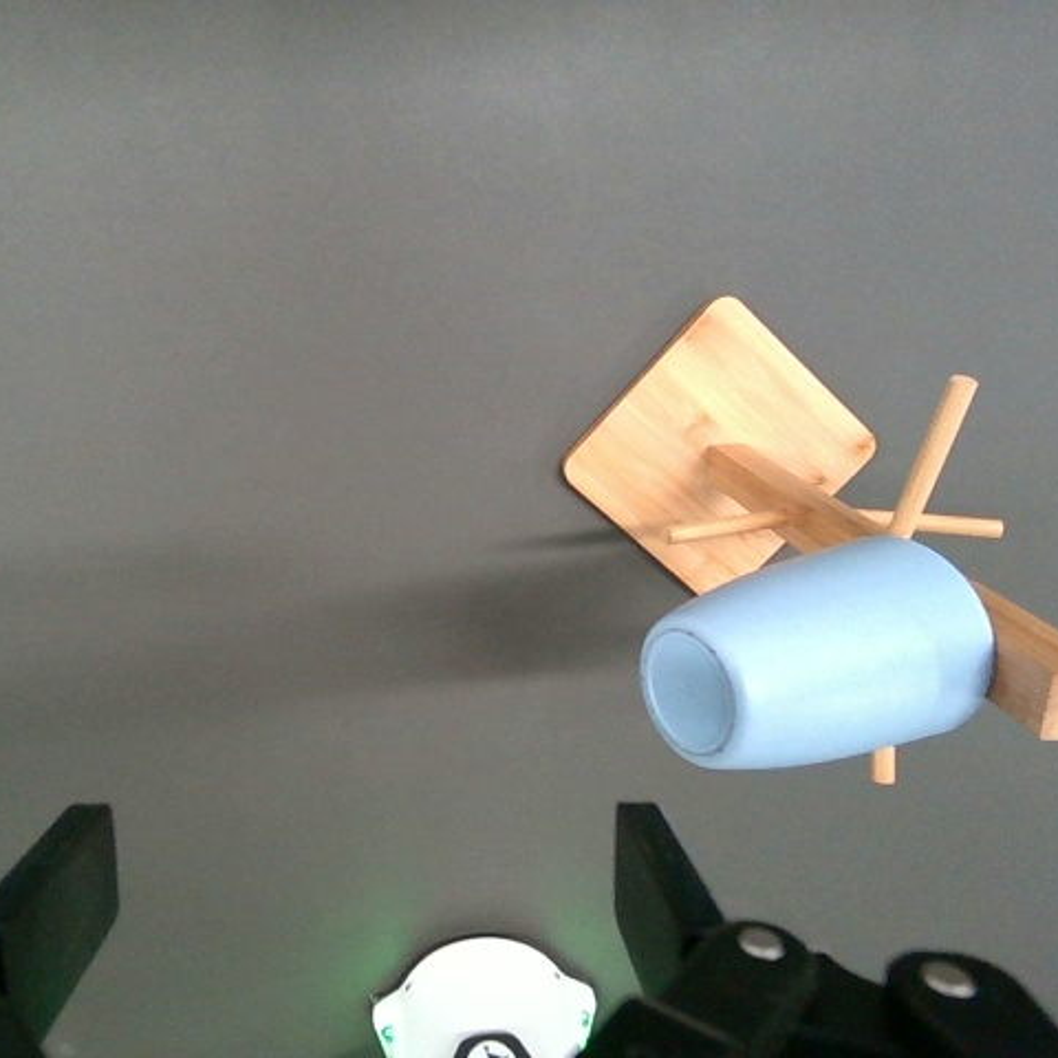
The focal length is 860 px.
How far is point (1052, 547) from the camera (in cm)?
61.7
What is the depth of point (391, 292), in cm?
55.2
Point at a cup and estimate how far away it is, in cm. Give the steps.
Pixel: (851, 649)
Opposite edges: (646, 704), (987, 613)
Size in pixels = √((987 − 646)² + (704 − 613)²) = 353 px
Real size ≈ 12.5 cm
Depth = focal length × real size ÷ size in pixels = 860 × 12.5 ÷ 353 = 30.5 cm
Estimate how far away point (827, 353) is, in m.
0.570
